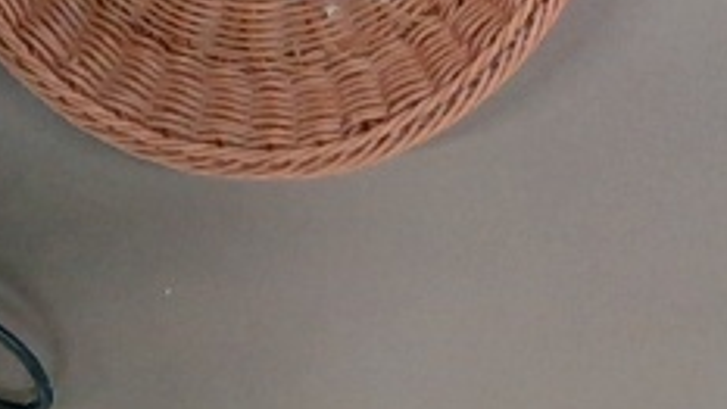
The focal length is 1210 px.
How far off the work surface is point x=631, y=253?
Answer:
0 millimetres
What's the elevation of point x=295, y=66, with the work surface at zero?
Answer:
17 millimetres
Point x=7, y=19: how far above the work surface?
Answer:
50 millimetres
